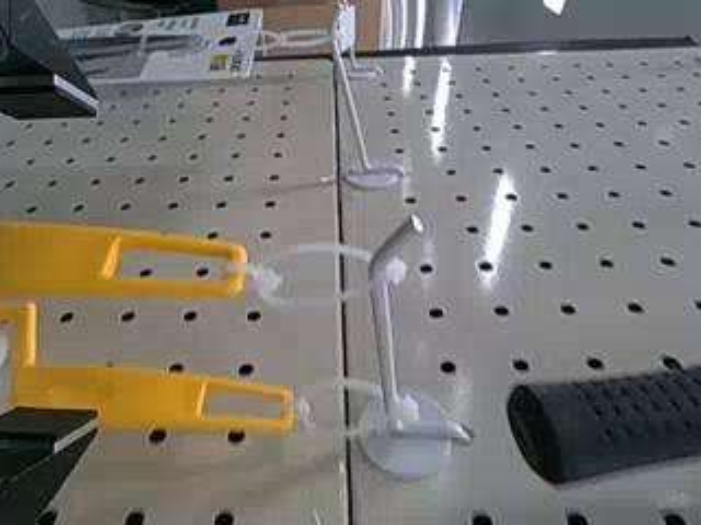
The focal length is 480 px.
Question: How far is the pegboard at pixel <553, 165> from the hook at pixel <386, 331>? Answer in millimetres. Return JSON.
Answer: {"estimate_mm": 233}

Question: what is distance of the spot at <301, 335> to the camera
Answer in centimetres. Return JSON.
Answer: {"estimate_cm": 21.1}

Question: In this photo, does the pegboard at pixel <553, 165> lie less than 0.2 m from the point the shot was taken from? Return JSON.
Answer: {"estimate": false}

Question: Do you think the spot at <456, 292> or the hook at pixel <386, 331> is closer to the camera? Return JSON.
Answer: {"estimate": "hook at pixel <386, 331>"}

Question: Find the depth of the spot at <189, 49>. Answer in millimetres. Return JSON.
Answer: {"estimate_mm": 239}

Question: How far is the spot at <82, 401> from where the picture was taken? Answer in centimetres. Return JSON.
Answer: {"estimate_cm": 15.4}

